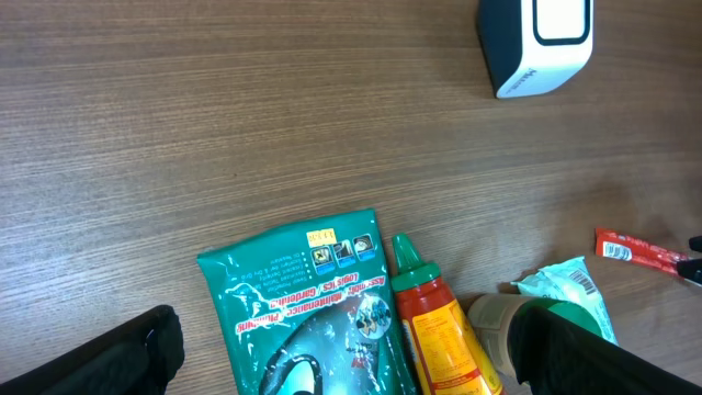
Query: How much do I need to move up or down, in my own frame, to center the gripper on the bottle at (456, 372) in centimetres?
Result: You need 15.1 centimeters down.
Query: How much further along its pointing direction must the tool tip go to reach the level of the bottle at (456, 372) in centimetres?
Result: About 10.2 centimeters, forward only.
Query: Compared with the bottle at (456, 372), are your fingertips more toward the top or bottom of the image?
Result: The fingertips are nearer the top of the image than the bottle at (456, 372).
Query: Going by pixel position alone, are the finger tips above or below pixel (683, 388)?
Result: In the photo, the finger tips are above pixel (683, 388).
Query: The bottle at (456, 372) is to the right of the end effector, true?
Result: Yes.
